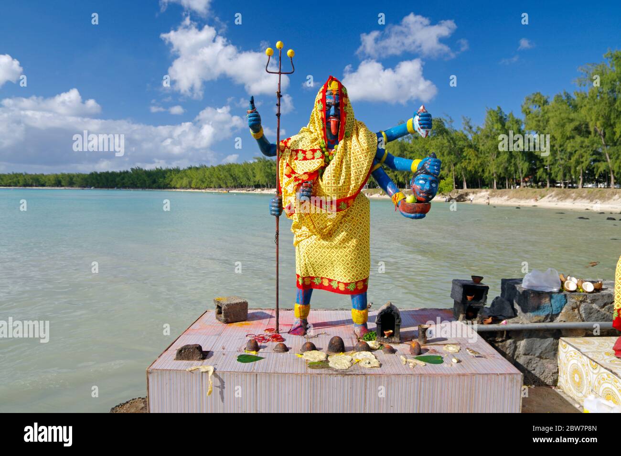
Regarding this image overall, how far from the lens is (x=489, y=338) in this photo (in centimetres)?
455

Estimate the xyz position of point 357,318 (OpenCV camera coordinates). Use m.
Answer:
(0.51, 0.99, 4.35)

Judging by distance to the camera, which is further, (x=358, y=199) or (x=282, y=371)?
(x=358, y=199)

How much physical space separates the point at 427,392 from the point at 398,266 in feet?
26.4

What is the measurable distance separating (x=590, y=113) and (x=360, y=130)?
39.9 m

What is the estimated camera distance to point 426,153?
55438 millimetres

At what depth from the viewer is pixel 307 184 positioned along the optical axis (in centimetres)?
412

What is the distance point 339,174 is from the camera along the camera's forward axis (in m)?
4.16

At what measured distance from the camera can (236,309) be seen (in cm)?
479

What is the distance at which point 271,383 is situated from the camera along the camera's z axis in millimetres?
3230

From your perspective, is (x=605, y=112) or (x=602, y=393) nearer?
(x=602, y=393)

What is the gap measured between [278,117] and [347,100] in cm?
81

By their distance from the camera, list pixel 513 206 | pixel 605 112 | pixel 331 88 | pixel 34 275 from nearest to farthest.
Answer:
pixel 331 88 < pixel 34 275 < pixel 605 112 < pixel 513 206

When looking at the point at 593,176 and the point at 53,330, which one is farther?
the point at 593,176

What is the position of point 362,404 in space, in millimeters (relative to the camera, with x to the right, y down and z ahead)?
(432, 1456, 3250)

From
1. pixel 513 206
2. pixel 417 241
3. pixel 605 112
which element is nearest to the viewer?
pixel 417 241

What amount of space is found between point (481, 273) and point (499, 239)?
786cm

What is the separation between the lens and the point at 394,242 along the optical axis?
16.2m

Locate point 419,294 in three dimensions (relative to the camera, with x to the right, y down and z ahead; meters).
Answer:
(2.25, 1.37, 8.15)

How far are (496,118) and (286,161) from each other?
5175 centimetres

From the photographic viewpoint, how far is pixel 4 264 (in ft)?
36.0

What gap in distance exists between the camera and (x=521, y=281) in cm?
509

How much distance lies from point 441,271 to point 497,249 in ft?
16.1
